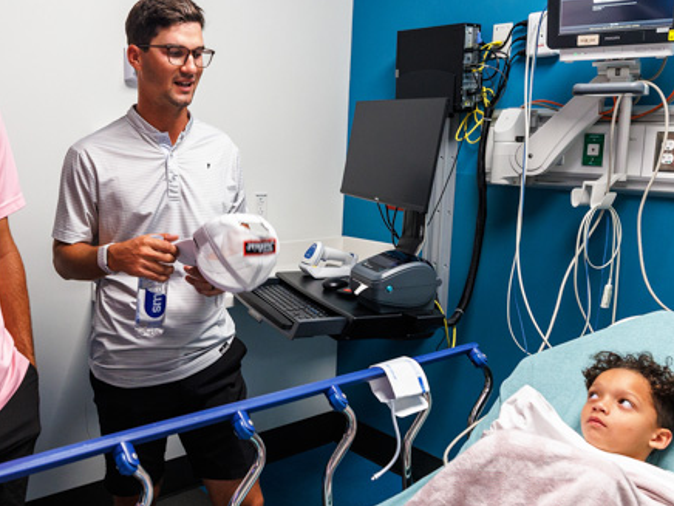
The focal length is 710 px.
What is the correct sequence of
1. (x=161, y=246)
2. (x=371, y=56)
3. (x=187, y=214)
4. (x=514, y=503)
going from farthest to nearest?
(x=371, y=56) > (x=187, y=214) > (x=161, y=246) > (x=514, y=503)

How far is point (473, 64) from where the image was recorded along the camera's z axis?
103 inches

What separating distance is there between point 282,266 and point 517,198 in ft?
3.19

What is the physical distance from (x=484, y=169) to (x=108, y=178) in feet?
4.62

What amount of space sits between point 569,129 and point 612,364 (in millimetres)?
857

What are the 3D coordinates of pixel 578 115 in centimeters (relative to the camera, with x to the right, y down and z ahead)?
(75, -43, 226)

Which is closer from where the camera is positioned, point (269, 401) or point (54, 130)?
point (269, 401)

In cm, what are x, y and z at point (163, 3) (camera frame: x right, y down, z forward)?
(-45, -64, 180)

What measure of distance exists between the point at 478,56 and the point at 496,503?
5.96 ft

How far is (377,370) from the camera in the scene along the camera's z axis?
4.90 ft

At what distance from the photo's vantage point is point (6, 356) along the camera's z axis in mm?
1440

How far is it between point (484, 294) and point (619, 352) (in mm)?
968

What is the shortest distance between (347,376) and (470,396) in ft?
4.79

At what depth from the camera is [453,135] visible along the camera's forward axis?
279cm

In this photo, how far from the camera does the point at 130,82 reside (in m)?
2.52

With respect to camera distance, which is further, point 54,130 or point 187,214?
point 54,130

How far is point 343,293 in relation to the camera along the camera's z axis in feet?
8.11

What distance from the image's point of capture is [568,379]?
1824 mm

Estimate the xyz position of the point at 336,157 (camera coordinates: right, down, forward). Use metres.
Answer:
(-0.01, -0.44, 3.28)

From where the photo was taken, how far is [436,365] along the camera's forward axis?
9.89ft

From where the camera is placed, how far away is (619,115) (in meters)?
2.21

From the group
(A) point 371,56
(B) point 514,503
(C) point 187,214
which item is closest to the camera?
(B) point 514,503

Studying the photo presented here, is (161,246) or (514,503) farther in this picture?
(161,246)
